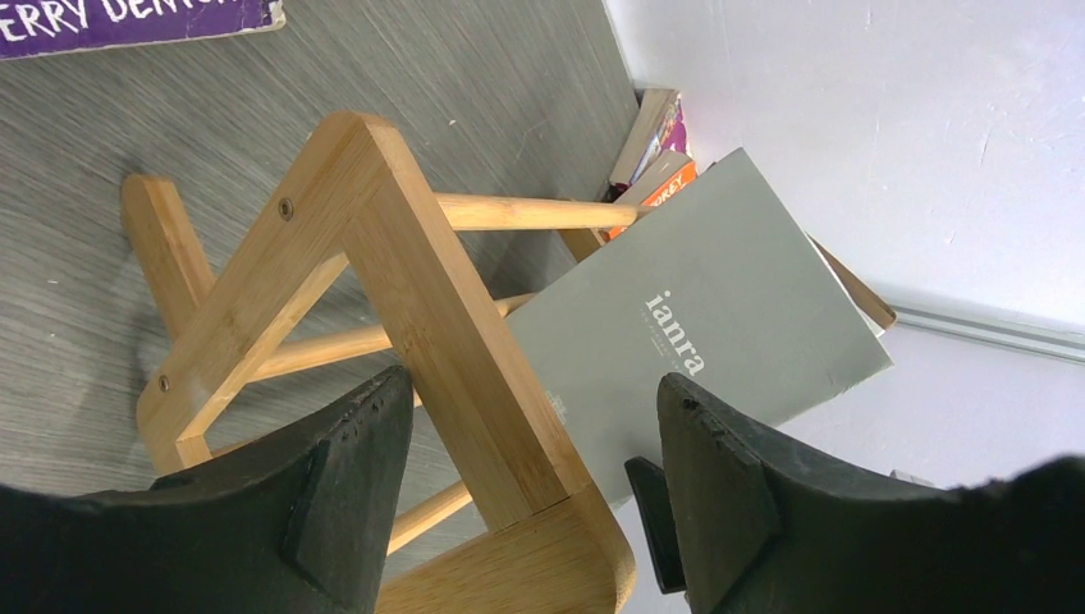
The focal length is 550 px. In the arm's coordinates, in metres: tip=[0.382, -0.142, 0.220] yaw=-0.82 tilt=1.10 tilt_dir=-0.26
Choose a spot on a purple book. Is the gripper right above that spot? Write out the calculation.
Purple book: at (46, 26)
Where the gripper would land: (154, 264)
Error right in the image ≈ -0.022 m
Error up in the image ≈ 0.092 m
Image right, in the arm's axes = (cos(yaw), sin(yaw)) = (cos(-0.82), sin(-0.82)) = (0.682, -0.731)
Image up, in the arm's axes = (-sin(yaw), cos(yaw)) = (0.731, 0.682)
Move = error right * image right + error up * image up = -0.022 * (0.682, -0.731) + 0.092 * (0.731, 0.682) = (0.052, 0.079) m
New position = tip + move = (0.382, -0.142) + (0.052, 0.079) = (0.434, -0.063) m
Distance to move = sqrt(0.052^2 + 0.079^2) = 0.095 m
Lined up (within 0.02 m)? 0.095 >= 0.02, so no
